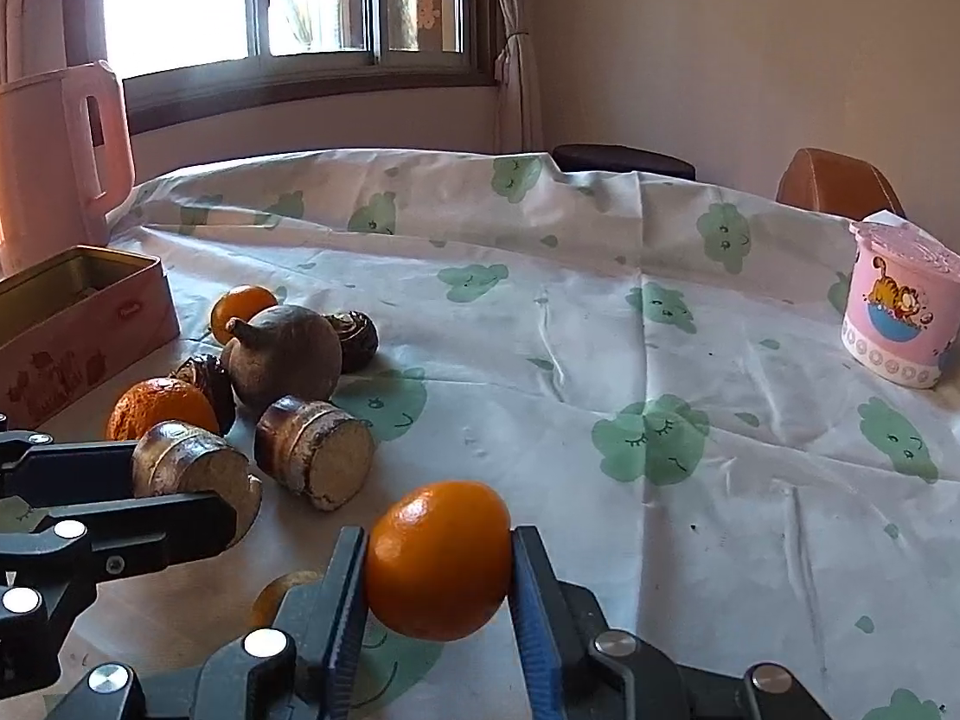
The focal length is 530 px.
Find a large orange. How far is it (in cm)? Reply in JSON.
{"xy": [156, 399], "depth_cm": 16.7}
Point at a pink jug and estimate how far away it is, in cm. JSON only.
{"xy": [55, 174], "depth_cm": 39.8}
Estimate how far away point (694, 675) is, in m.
0.07
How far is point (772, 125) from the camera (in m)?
1.67
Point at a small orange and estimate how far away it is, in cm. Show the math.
Location: (439, 563)
Edges: (366, 560), (511, 560)
Size in the image = 511 - 366 = 145 px
Actual size ≈ 3.0 cm
Depth = focal length × actual size / size in the image = 530 × 3.0 / 145 = 11.0 cm
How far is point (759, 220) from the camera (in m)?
0.34
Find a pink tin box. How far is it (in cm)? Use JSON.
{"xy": [22, 349], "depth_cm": 20.5}
